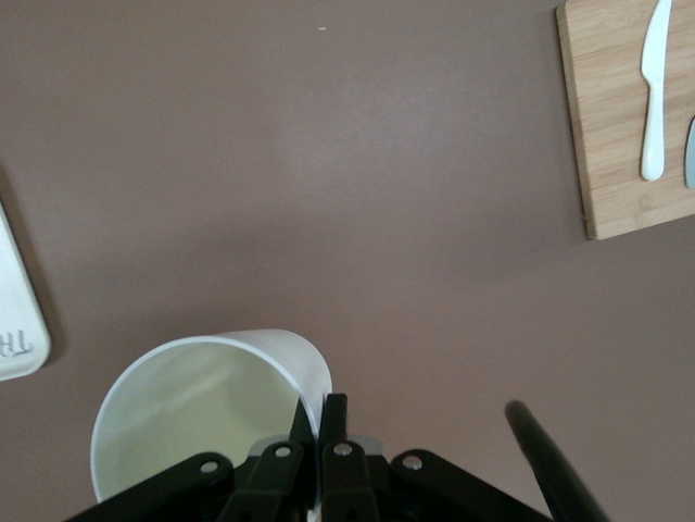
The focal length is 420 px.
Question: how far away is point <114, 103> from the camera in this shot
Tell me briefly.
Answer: The depth of point <114, 103> is 0.384 m.

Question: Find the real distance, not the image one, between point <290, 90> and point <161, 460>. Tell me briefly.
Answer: The real-world distance between point <290, 90> and point <161, 460> is approximately 0.339 m.

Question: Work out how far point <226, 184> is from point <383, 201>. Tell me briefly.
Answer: Straight-line distance, point <226, 184> to point <383, 201>: 0.156 m.

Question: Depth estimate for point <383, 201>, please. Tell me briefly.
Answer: Seen from the camera, point <383, 201> lies at a depth of 0.427 m.

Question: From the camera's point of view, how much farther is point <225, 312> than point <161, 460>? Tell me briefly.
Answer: Relative to point <161, 460>, point <225, 312> is further back by 0.272 m.

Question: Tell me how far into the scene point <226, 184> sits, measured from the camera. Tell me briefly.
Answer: From where the picture was taken, point <226, 184> is about 0.408 m away.

